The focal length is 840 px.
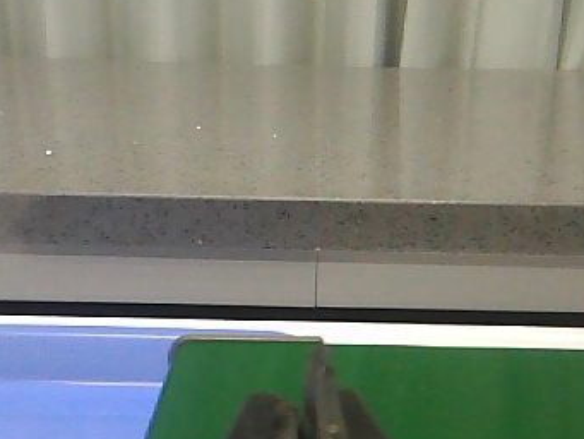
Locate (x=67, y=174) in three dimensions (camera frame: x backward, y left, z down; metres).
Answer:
(-0.633, 0.167, -0.034)

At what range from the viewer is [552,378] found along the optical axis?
0.406 meters

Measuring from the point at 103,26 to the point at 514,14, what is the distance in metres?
0.537

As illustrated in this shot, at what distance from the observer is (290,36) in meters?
1.135

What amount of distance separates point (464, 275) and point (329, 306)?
0.101m

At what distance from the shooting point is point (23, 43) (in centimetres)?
114.6

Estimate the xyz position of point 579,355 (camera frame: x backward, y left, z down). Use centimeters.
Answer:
(-42.9, -14.7, 7.0)

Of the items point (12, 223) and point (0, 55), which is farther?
point (0, 55)

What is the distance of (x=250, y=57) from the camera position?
1147mm

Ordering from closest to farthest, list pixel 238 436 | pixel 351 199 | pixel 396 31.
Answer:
pixel 238 436, pixel 351 199, pixel 396 31

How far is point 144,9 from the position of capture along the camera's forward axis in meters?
1.130

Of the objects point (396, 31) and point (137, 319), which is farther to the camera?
point (396, 31)

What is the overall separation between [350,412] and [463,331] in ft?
1.691

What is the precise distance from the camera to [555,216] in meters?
0.586

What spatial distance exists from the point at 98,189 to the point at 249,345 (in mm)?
219

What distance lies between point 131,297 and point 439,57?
0.651 metres

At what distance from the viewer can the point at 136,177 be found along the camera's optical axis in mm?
632

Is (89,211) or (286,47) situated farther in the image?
(286,47)

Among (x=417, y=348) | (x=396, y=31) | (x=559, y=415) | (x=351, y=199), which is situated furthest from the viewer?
(x=396, y=31)

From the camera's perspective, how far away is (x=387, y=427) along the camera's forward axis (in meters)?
0.365

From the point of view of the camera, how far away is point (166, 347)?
519 mm

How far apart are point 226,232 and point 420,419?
262 mm

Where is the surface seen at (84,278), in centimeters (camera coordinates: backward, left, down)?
(-61.6, 15.1, 4.3)
